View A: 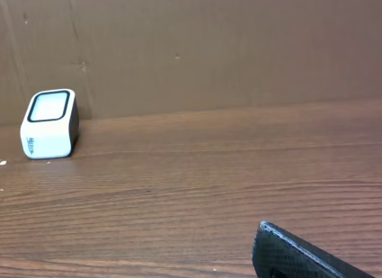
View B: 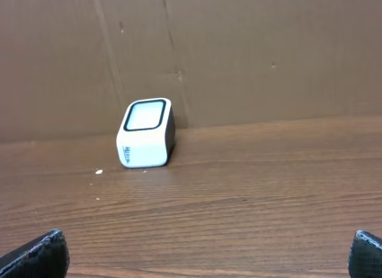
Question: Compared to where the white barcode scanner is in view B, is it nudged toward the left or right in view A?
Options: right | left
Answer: left

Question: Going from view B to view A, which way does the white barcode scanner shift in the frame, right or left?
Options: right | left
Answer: left

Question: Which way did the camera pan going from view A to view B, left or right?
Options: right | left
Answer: left

